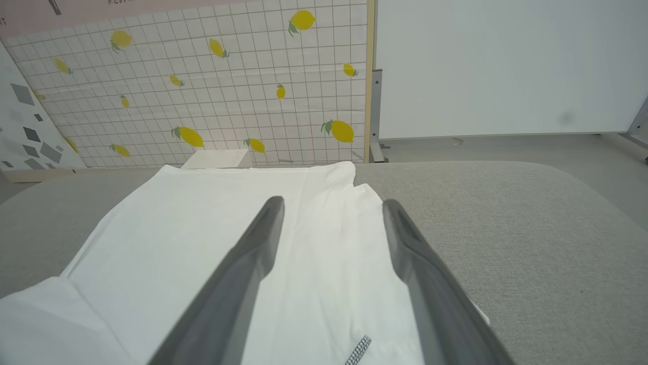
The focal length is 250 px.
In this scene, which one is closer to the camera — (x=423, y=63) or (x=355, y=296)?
(x=355, y=296)

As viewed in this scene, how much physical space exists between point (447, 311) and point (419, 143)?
1171mm

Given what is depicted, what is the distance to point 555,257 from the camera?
0.262m

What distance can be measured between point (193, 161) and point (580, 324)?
1.070 metres

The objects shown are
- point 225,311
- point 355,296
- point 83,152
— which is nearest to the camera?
point 225,311

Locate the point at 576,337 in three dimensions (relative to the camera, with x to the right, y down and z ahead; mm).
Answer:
(213, 132, 200)

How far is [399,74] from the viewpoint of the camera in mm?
939

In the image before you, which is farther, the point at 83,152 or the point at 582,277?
the point at 83,152

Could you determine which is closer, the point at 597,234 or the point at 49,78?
the point at 597,234

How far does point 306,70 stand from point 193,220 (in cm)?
63.1

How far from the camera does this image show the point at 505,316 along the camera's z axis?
21.8 centimetres

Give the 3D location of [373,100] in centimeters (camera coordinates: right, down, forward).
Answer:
(18.6, -30.6, 94.1)

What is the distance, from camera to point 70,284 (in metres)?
0.270

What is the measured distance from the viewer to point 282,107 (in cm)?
88.3

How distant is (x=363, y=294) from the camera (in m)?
0.241

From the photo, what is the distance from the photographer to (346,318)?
224mm

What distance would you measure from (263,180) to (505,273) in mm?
342

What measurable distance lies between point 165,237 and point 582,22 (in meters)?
1.326

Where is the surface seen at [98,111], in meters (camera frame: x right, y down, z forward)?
(-0.875, -0.273, 0.938)

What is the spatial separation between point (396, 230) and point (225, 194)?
353 mm

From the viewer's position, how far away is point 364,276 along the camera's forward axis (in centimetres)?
25.7

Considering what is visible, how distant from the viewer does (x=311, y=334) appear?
0.217m

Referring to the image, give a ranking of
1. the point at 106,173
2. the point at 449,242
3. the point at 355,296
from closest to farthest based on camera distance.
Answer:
the point at 355,296 → the point at 449,242 → the point at 106,173
